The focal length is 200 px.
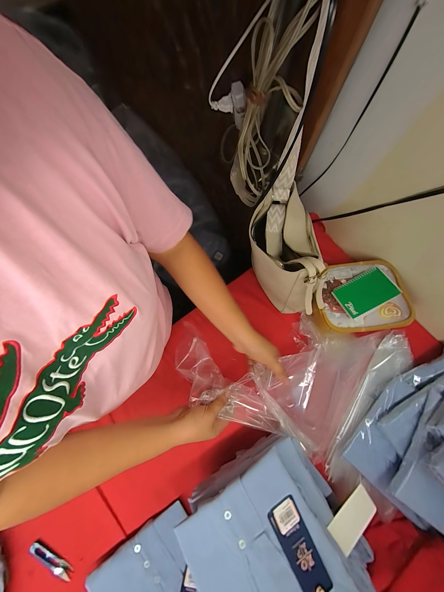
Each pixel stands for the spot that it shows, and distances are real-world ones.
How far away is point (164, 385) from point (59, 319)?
1.273 feet

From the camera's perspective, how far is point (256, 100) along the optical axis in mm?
302

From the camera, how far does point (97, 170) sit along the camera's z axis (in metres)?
0.181

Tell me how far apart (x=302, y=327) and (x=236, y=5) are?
0.620 meters

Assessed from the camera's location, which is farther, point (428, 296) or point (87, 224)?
point (428, 296)

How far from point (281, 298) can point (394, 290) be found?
0.838ft

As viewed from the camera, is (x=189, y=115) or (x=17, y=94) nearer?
(x=17, y=94)

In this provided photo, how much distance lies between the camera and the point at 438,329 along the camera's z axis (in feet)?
1.637

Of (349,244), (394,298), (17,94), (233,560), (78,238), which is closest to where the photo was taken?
(17,94)

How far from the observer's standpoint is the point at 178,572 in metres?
0.402

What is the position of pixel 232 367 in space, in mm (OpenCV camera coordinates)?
(26, 183, 515)

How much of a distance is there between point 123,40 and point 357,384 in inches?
43.89

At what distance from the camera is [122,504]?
45.2 centimetres

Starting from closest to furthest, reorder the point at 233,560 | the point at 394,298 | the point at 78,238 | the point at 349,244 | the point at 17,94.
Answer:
the point at 17,94
the point at 78,238
the point at 233,560
the point at 394,298
the point at 349,244

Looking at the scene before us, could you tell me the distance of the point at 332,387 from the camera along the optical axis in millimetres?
472

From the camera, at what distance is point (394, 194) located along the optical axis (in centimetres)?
47.6

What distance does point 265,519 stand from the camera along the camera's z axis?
31.9 centimetres

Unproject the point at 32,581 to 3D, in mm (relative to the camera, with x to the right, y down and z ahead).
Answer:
(-401, 606, 427)

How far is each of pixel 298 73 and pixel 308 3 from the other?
2.73 inches

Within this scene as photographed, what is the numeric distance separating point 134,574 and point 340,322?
0.657 meters

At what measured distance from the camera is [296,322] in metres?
0.537

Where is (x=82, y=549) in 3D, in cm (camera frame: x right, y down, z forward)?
(-29.8, 54.2, 43.0)

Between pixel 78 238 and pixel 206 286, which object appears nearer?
pixel 78 238
